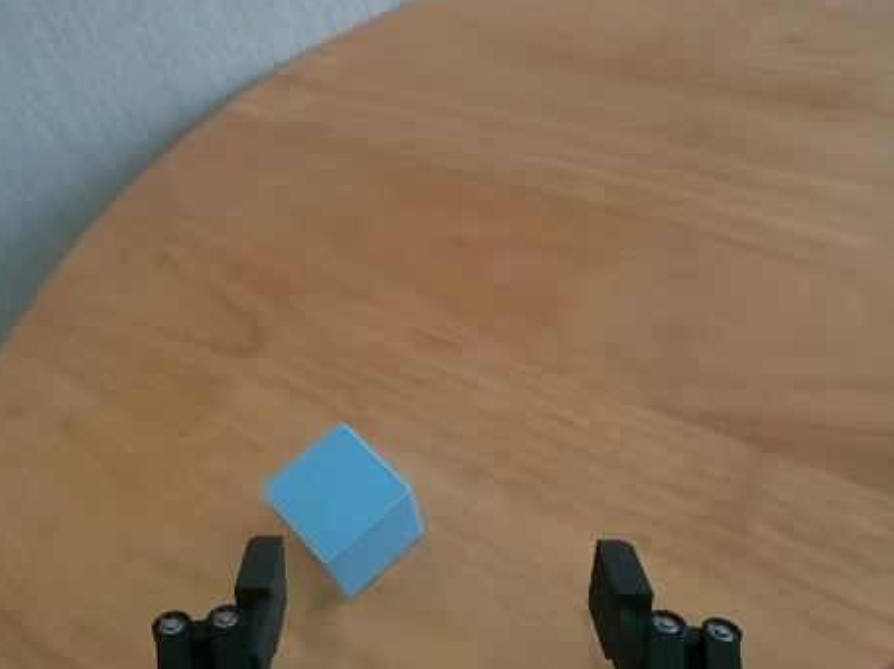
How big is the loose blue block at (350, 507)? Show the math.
True span ≈ 4.1 cm
Endpoints: (305, 454), (395, 561)
Span in pixels = √((395 − 305)² + (561 − 454)²) = 140 px
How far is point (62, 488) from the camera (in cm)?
26.1
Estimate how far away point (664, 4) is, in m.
0.36
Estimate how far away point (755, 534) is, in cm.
21.4
